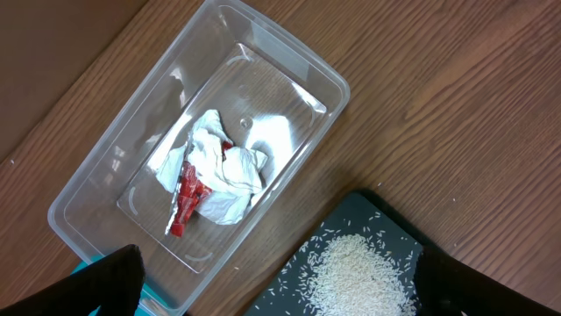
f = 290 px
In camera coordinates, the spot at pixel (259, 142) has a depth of 38.8 cm.
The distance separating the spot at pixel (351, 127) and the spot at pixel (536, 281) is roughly 30.1 cm.
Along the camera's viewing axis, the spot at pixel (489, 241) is 36.2 cm out.
